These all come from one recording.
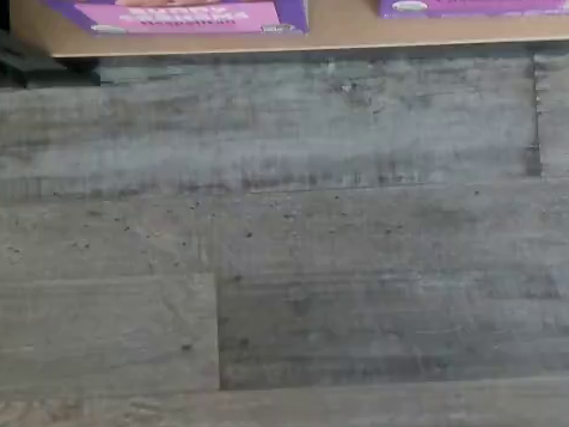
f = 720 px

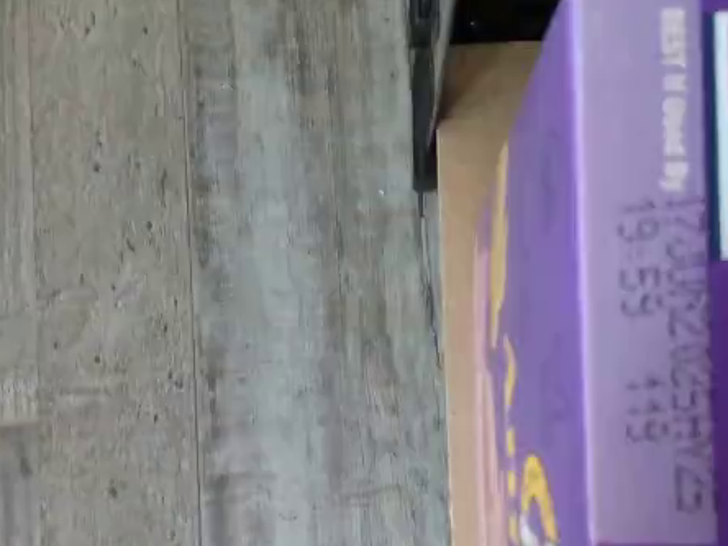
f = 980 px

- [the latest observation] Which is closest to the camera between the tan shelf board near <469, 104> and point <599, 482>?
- Point <599, 482>
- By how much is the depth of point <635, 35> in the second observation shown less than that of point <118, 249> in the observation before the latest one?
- 44.1 cm
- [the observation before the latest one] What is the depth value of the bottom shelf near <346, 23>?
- About 46.0 cm
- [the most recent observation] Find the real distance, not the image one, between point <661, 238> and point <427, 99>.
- About 23.8 cm
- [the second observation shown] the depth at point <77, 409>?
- About 36.8 cm
